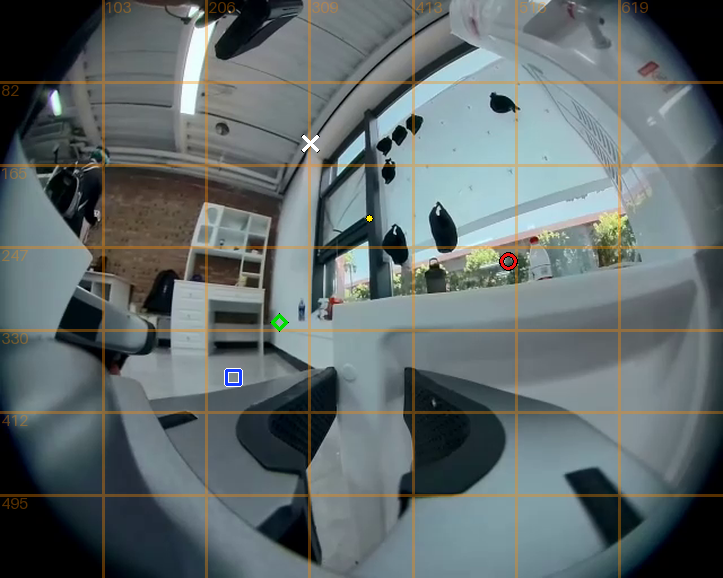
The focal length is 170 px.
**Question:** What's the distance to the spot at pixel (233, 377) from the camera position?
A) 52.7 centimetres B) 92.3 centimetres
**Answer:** B

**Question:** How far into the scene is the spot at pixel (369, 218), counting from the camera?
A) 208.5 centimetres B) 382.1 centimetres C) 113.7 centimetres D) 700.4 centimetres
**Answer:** C

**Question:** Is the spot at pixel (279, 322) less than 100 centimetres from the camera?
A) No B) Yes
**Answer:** A

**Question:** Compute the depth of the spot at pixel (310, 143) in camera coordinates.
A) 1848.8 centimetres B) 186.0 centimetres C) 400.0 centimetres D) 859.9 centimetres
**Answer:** B

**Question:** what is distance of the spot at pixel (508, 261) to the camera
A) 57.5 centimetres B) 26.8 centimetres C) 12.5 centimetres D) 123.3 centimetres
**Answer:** A

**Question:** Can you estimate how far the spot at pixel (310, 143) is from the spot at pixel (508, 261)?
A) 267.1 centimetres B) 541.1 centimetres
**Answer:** A

